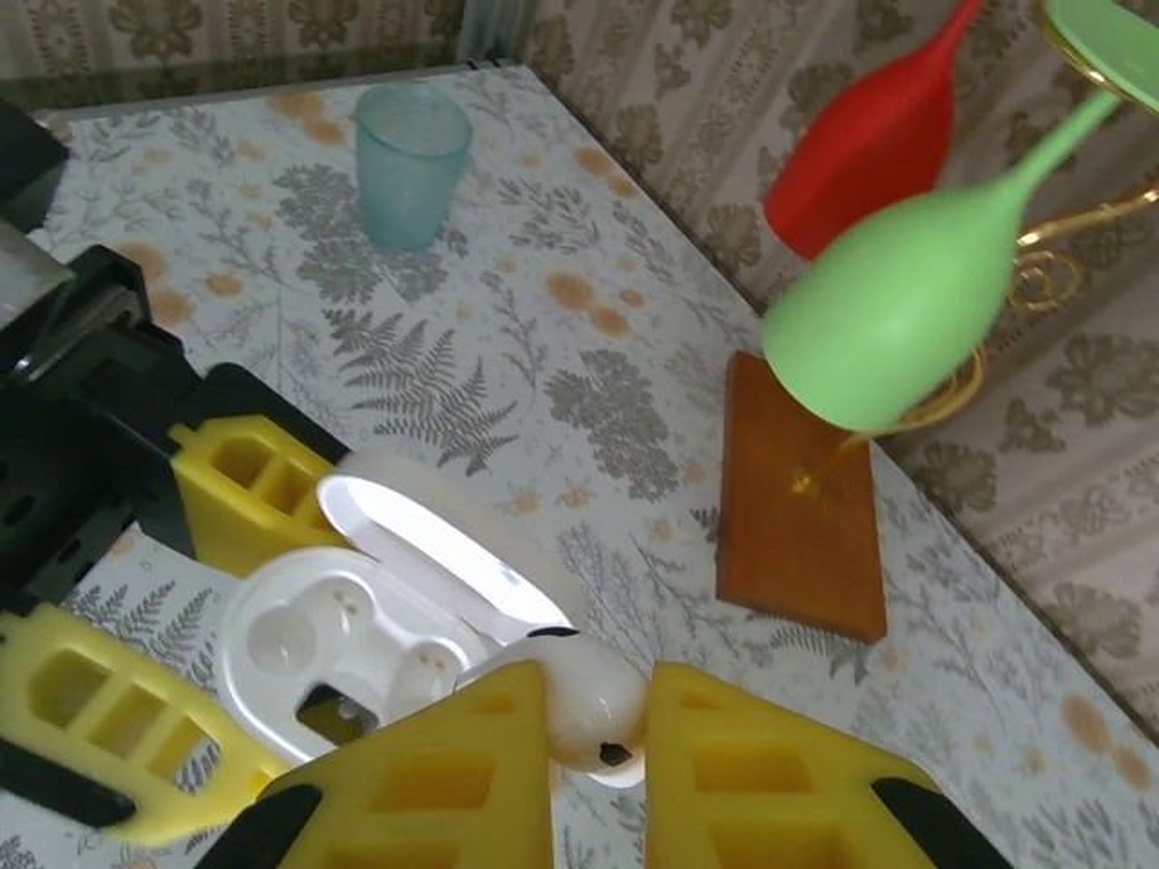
### For a time-of-flight sensor at the lens, would the cup at 411,145 or the small rounded white plastic earbud at 598,692 return its echo later? Answer the cup at 411,145 or the small rounded white plastic earbud at 598,692.
The cup.

### Working rightmost-first in the camera view, which should be grasped before the other, the cup at 411,145 or the small rounded white plastic earbud at 598,692?
The small rounded white plastic earbud.

### If this photo were mirrored by mistake, on which side of the cup at 411,145 would the small rounded white plastic earbud at 598,692 appear, left or right?
Left.

